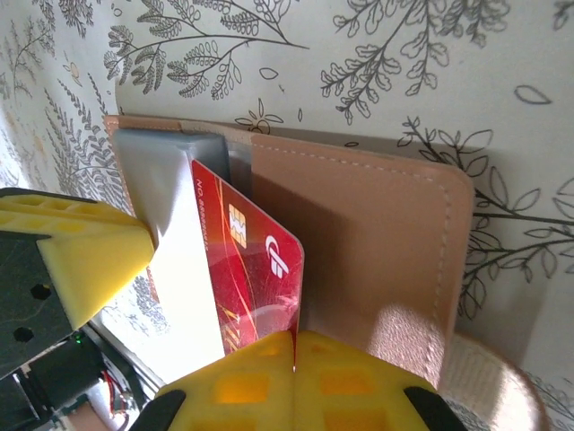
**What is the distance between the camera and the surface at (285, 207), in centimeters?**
Roughly 10.0 centimeters

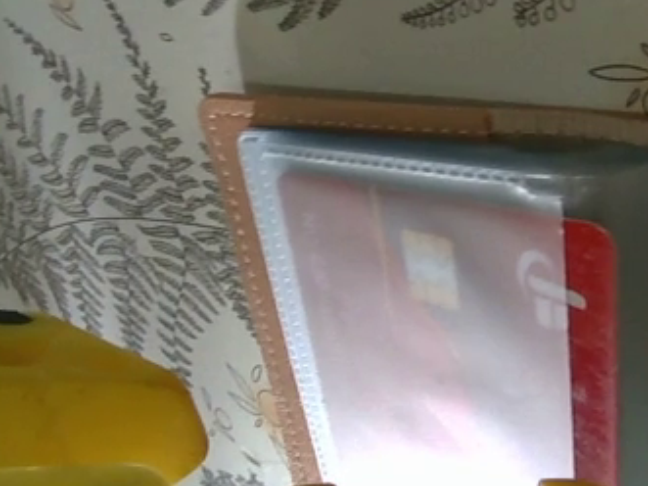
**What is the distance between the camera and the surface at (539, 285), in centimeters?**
Roughly 9.0 centimeters

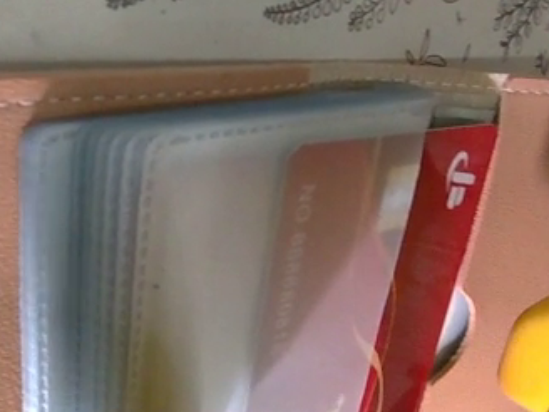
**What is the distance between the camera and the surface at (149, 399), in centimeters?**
Roughly 8.4 centimeters

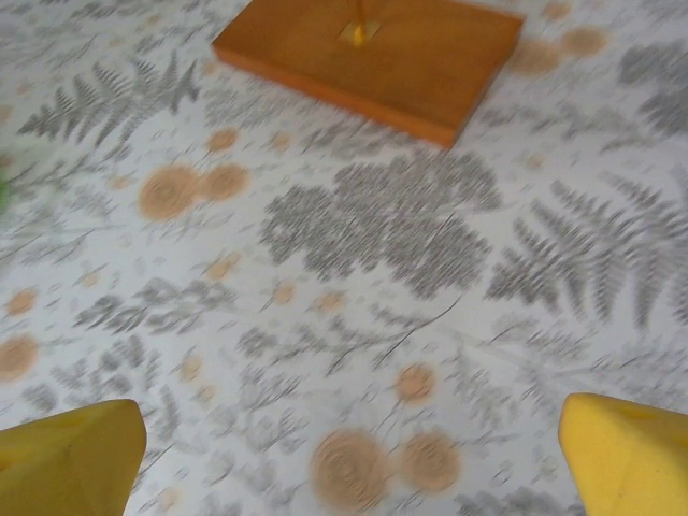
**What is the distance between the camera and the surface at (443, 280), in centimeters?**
Roughly 24.8 centimeters

